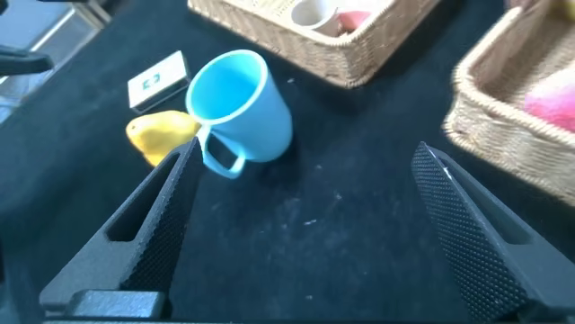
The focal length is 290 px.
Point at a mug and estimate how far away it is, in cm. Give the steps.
Pixel: (234, 100)
Endpoints: (210, 62), (258, 161)
Size in the image = √((258 − 210)² + (161 − 62)²) = 110 px
True size ≈ 10.7 cm
Distance = focal length × true size ÷ size in the image = 290 × 10.7 ÷ 110 = 28.2 cm
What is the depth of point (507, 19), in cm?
22.1
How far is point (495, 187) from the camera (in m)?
0.235
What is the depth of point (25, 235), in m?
0.412
